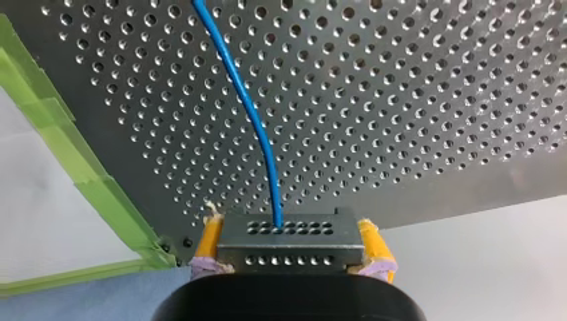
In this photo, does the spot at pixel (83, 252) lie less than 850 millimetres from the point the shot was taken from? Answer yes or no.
yes

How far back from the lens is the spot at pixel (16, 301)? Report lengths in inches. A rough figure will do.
The depth is 24 inches.

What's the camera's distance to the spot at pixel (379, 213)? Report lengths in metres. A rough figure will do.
Close to 0.42 metres.

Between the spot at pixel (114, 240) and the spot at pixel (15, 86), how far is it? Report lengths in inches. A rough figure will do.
Around 8 inches, point to point.

